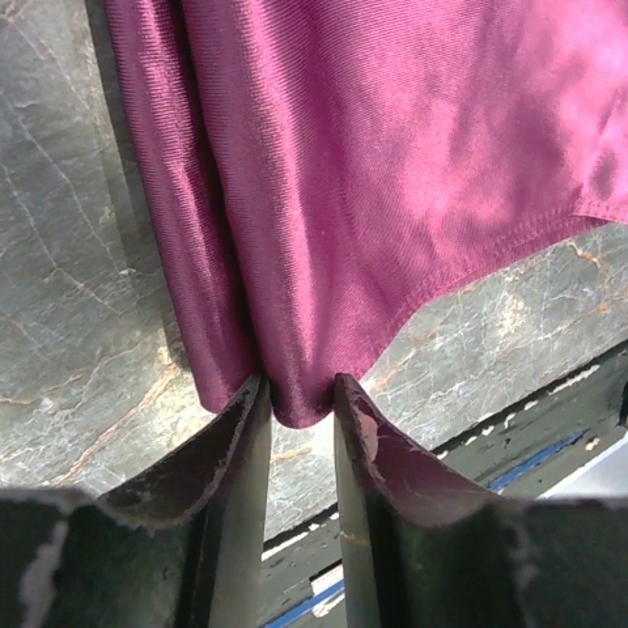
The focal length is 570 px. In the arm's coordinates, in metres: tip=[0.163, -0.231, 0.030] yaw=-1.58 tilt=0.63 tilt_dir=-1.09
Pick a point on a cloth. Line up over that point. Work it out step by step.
Cloth: pixel (385, 143)
Spot straight below the gripper: (294, 381)
Error right in the picture ≈ 0.042 m
Error up in the picture ≈ 0.051 m
Picture right, in the arm's axes = (cos(yaw), sin(yaw)) = (cos(-1.58), sin(-1.58)) = (-0.009, -1.000)
Picture up, in the arm's axes = (-sin(yaw), cos(yaw)) = (1.000, -0.009)
Move = error right * picture right + error up * picture up = 0.042 * (-0.009, -1.000) + 0.051 * (1.000, -0.009) = (0.051, -0.042) m
Goal = tip + move = (0.163, -0.231) + (0.051, -0.042) = (0.214, -0.273) m
Length of the move = sqrt(0.051^2 + (-0.042)^2) = 0.066 m
Lined up to begin with (within 0.02 m)? 0.066 >= 0.02, so no
